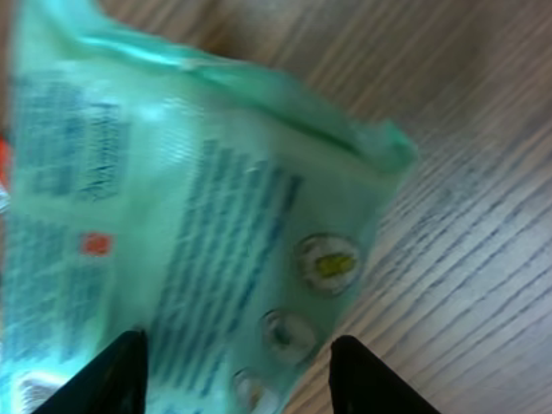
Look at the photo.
Q1. Please report how much more distance separates the camera from pixel (472, 269) than from pixel (32, 358).
A1. 10.0 cm.

Q2. Please report how much more distance separates the camera from pixel (228, 30) than from pixel (142, 381).
A2. 7.5 cm.

Q3. Please report how much more distance separates the camera from pixel (394, 94) than from pixel (370, 394).
A3. 9.9 cm.

